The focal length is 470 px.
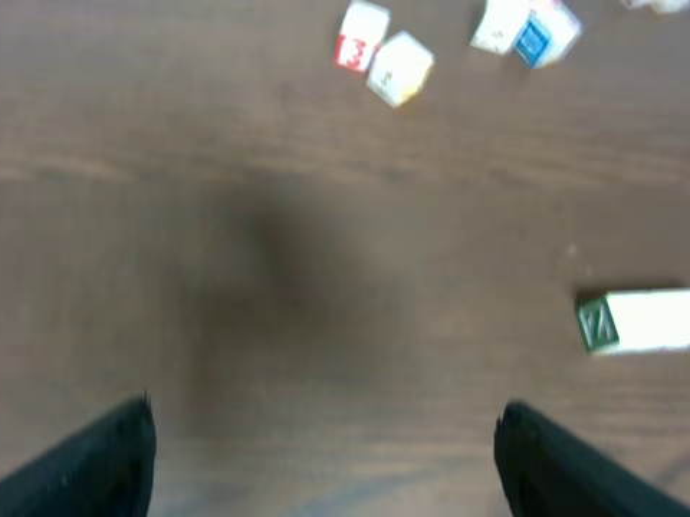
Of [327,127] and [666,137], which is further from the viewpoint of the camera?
[666,137]

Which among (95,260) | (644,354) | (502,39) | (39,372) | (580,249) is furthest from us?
(502,39)

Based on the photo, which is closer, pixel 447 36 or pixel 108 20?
pixel 108 20

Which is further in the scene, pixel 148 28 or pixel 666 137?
pixel 666 137

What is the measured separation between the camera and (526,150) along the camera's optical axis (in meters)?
0.356

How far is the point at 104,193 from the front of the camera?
0.921ft

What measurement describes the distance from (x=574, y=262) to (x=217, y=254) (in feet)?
0.778

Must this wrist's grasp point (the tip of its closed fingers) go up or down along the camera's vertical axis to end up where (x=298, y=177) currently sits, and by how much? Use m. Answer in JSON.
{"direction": "up", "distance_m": 0.088}

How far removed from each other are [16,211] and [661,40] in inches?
21.46

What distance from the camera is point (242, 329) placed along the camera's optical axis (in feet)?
0.863

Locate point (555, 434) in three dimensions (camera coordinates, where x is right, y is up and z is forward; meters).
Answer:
(0.035, -0.029, 0.078)

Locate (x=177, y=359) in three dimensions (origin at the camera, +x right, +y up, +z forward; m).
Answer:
(-0.091, -0.055, 0.250)

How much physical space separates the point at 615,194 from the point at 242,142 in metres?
0.277

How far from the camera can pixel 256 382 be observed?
253 millimetres

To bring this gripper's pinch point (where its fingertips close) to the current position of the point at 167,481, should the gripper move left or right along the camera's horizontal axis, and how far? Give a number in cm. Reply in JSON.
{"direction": "left", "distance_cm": 8.3}

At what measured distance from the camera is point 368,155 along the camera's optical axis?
32.8cm

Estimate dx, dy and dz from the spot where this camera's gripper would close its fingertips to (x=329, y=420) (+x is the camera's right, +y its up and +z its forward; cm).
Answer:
(-0.4, -5.4, 15.7)

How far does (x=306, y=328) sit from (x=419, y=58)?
20.5 cm

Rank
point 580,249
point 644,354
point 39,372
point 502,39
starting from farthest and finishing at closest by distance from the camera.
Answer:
point 502,39, point 580,249, point 644,354, point 39,372

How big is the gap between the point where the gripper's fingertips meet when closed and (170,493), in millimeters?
173

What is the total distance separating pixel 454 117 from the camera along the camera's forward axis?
0.356 metres

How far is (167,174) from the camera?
294 millimetres

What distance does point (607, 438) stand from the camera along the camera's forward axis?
10.92 inches

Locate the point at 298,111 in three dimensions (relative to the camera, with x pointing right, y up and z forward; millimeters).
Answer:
(-34, 105, 332)

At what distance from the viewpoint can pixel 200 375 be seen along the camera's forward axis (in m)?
0.249

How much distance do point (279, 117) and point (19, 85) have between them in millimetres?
173

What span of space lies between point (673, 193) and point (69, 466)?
0.427 metres
